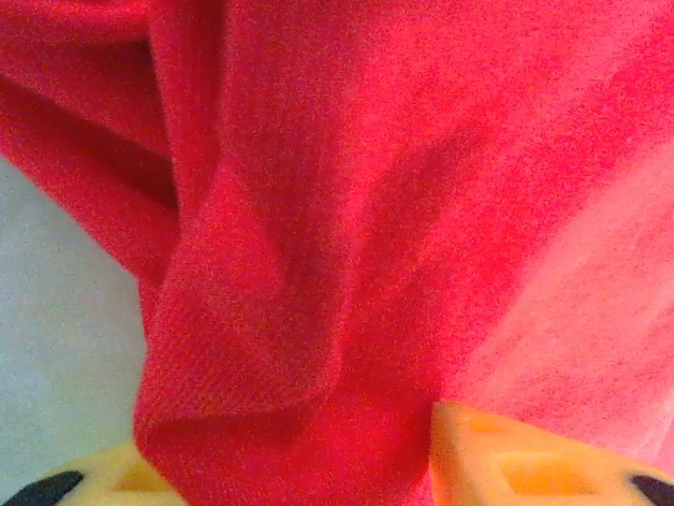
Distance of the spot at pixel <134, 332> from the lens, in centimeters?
Depth: 8 centimeters.
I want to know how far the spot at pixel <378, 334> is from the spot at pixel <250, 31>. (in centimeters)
My estimate is 5 centimeters.
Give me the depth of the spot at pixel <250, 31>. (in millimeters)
Its depth is about 60 millimeters.
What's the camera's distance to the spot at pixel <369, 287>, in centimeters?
It's 8 centimeters away.
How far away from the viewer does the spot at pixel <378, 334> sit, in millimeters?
Its depth is about 84 millimeters.
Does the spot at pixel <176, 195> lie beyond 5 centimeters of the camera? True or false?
True.
